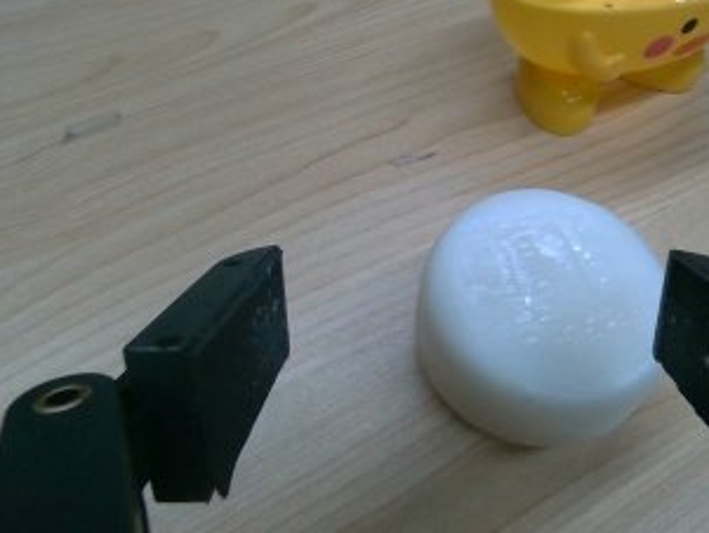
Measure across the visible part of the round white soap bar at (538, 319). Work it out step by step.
Actual span: about 6.5 cm
Edges: (535, 444), (542, 192)
Apparent span = sqrt((542 - 535)^2 + (444 - 192)^2) = 252 px
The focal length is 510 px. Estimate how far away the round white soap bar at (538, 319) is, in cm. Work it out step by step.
Distance from the camera = focal length * actual span / apparent span = 510 * 6.5 / 252 = 13.2 cm
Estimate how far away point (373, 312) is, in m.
0.159
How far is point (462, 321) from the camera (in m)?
0.119
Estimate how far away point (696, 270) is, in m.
0.085
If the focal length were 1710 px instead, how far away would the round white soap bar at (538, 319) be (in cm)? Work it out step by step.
Distance from the camera = focal length * actual span / apparent span = 1710 * 6.5 / 252 = 44.1 cm
